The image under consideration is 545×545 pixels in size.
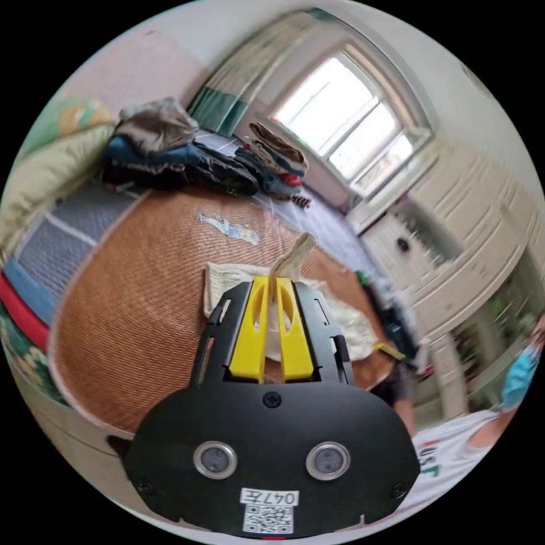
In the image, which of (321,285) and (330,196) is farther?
(330,196)

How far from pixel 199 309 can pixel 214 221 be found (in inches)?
12.29

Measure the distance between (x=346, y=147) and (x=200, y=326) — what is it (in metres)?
3.489

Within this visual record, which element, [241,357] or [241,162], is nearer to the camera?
[241,357]

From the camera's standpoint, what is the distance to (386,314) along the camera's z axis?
1.052m

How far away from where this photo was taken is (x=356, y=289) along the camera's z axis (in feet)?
3.512

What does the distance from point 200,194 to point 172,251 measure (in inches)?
12.57

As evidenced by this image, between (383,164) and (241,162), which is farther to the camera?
(383,164)

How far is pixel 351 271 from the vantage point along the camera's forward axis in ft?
4.047

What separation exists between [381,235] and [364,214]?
20.93 inches

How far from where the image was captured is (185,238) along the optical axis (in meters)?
0.366

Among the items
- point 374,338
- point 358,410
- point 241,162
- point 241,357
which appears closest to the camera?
point 358,410

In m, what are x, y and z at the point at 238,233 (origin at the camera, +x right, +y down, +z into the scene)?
(-0.121, -0.150, 0.528)

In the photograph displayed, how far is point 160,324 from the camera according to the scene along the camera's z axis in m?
0.225

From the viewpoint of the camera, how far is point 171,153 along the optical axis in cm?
32.3

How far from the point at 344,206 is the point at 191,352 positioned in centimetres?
337.4

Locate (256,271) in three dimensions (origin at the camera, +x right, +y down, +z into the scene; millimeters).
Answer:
(-52, -19, 466)

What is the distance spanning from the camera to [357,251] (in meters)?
1.985

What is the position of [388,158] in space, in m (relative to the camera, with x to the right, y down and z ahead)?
(2.170, -2.250, 2.047)

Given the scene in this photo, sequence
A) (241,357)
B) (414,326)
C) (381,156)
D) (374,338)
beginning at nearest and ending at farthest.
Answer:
(241,357) → (374,338) → (414,326) → (381,156)

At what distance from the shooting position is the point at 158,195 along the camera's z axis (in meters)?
0.381

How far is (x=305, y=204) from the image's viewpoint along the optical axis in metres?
1.375

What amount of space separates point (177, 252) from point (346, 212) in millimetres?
3190
